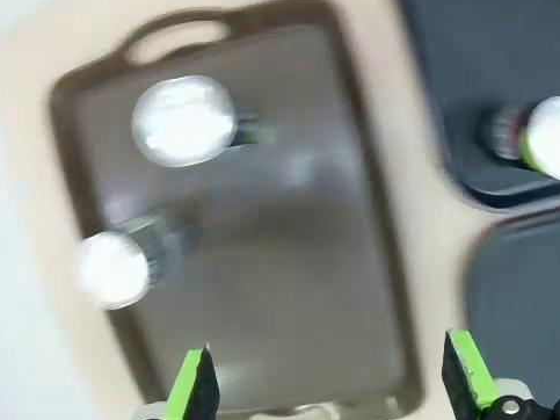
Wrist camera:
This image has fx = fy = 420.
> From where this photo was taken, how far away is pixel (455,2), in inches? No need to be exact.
around 12 inches
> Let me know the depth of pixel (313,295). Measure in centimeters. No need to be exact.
around 37 centimeters
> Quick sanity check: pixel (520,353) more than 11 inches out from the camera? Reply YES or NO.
YES
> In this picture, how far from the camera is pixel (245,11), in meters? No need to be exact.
around 0.32 meters
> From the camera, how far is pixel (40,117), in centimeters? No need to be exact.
around 38 centimeters
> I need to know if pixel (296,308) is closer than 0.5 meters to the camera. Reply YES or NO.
YES
